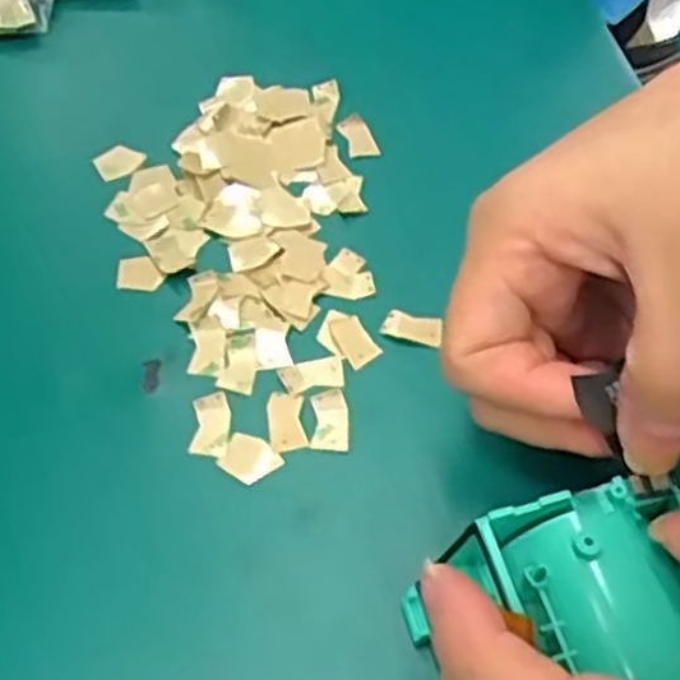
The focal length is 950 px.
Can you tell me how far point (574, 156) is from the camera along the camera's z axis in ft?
0.790

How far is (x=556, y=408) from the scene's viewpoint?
9.35 inches

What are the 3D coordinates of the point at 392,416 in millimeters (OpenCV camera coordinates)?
(16, 24, 293)

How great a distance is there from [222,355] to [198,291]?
0.025 meters

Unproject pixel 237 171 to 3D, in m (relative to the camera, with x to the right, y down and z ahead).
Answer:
(-0.037, -0.061, 0.348)

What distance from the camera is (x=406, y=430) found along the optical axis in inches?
11.46

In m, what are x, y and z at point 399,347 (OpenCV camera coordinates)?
(0.020, 0.002, 0.307)

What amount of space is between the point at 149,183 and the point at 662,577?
0.222 meters

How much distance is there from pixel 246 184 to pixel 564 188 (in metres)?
0.144

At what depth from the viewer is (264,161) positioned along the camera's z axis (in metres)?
0.352

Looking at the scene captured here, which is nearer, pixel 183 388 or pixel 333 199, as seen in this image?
pixel 183 388

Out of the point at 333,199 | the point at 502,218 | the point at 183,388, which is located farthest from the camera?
the point at 333,199

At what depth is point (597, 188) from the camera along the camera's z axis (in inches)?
9.00

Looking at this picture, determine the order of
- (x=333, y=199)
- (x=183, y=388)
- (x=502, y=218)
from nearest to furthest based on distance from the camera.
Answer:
(x=502, y=218), (x=183, y=388), (x=333, y=199)

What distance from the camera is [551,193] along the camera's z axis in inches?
9.26

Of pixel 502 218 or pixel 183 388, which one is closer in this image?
pixel 502 218

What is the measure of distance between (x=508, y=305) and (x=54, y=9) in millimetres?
255

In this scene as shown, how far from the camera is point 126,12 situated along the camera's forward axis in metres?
0.405

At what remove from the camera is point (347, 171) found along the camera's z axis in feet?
1.152

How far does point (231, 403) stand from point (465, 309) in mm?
88

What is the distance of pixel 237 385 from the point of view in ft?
0.989

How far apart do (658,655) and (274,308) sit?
161 mm
